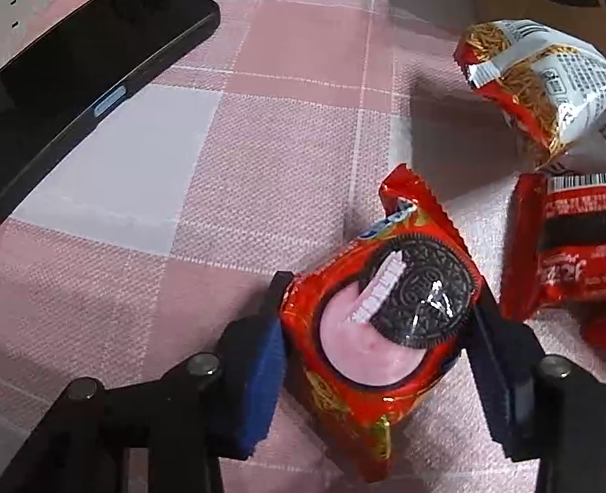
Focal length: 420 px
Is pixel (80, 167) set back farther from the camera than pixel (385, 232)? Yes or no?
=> Yes.
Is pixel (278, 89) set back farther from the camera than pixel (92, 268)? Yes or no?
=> Yes.
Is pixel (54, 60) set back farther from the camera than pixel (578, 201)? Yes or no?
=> Yes.
